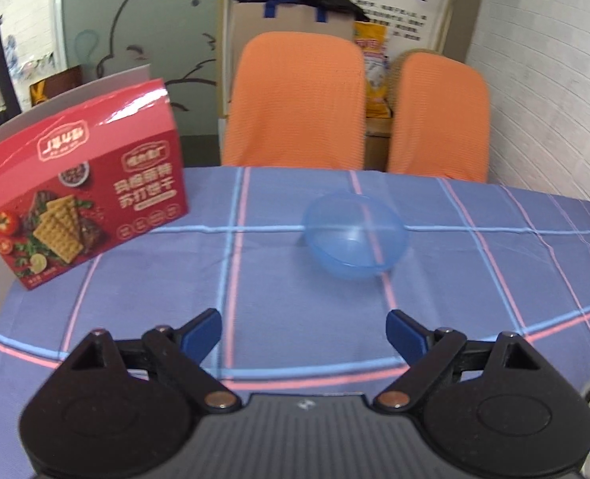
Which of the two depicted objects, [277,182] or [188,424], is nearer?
[188,424]

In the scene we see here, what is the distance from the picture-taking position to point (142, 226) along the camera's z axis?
28.9 centimetres

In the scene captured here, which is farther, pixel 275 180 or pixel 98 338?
pixel 275 180

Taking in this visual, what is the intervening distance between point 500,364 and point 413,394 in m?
0.029

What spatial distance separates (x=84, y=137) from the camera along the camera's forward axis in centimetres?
20.5

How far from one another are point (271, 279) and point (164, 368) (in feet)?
0.651

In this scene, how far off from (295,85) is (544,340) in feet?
2.428

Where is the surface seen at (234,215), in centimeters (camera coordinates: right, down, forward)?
(-6.7, -2.6, 32.5)

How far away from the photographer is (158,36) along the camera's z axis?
3.060 feet

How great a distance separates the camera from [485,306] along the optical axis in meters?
0.258

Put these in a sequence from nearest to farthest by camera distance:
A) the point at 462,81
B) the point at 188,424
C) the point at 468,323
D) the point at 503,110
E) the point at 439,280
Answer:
the point at 188,424
the point at 468,323
the point at 439,280
the point at 462,81
the point at 503,110

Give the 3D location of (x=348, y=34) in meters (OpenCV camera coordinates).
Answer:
(0.174, -0.706, 0.826)

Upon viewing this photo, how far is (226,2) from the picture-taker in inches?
31.40

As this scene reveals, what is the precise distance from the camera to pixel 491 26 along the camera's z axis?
0.754 meters

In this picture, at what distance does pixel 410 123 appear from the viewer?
759 mm

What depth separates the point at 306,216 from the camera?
281 mm

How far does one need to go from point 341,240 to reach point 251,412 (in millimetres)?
266

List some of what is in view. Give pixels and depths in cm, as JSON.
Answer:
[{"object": "red cracker box", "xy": [81, 208], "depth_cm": 22.7}, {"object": "translucent blue bowl", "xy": [355, 236], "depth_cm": 31.8}]
